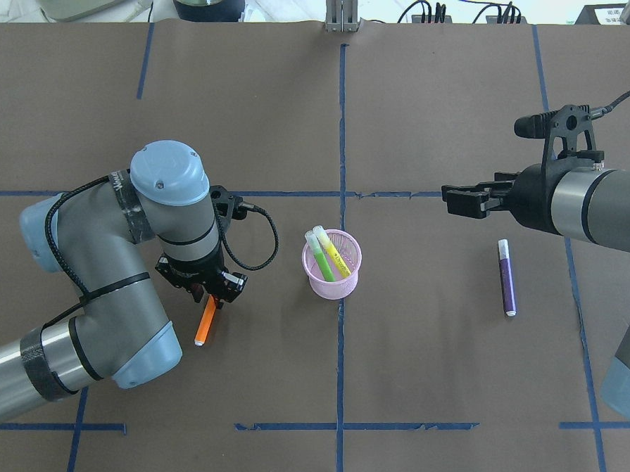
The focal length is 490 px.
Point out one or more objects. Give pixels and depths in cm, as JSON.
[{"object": "purple highlighter pen", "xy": [507, 281], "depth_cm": 83.4}, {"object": "aluminium frame post", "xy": [342, 16], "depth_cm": 99.2}, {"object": "blue saucepan with lid", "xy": [191, 10], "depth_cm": 110.7}]
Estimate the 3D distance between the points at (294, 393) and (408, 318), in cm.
22.0
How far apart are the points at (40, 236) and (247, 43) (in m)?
0.68
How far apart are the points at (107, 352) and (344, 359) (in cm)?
37.7
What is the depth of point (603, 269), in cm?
85.4
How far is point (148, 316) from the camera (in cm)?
53.0
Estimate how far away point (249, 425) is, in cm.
75.7
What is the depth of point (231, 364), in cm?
79.0
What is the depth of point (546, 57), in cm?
101.5
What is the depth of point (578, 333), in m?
0.81
